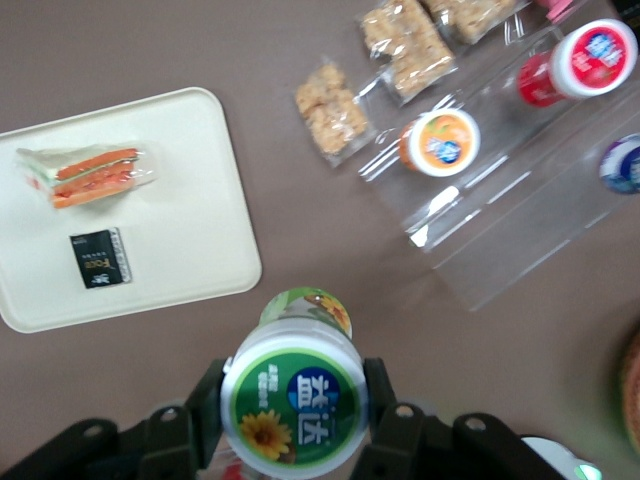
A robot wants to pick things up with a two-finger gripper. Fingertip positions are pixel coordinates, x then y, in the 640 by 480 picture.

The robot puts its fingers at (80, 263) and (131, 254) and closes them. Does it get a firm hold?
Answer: Yes

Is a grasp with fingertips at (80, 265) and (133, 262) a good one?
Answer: Yes

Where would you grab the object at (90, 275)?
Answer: [[92, 227], [126, 286]]

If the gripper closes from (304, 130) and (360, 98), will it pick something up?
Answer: Yes

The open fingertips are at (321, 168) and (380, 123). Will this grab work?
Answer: No

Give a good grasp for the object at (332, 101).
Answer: [[301, 132], [363, 96]]

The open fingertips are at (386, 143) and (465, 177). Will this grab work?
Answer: Yes

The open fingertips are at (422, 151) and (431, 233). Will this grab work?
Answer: No

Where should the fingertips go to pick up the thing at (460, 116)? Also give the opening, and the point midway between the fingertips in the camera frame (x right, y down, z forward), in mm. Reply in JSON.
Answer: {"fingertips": [[424, 103], [441, 187]], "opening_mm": 75, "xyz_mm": [96, -84, 340]}

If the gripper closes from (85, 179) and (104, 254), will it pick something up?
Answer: No

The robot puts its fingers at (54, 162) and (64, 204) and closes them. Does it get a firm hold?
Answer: No

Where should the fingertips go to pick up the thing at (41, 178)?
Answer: [[52, 149], [66, 216]]

